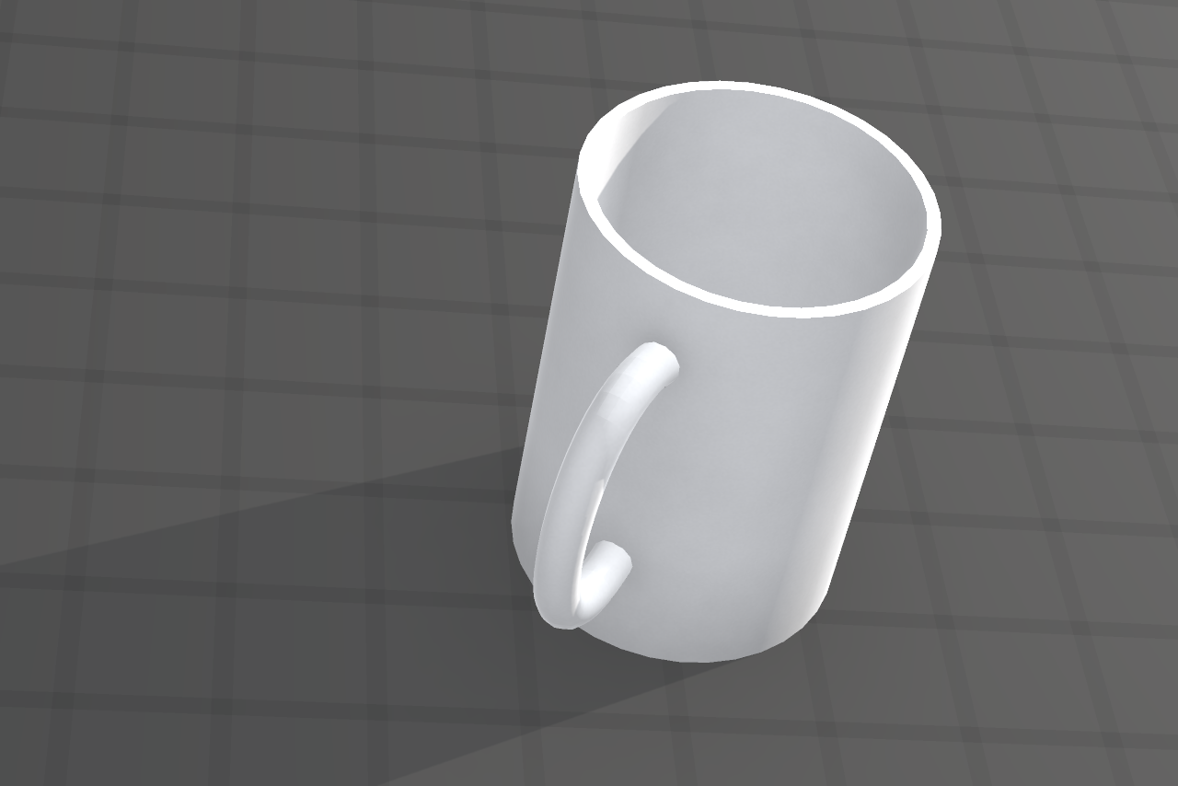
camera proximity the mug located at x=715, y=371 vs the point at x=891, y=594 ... the mug located at x=715, y=371
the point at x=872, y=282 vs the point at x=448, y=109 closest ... the point at x=872, y=282
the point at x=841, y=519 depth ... 56.6 centimeters
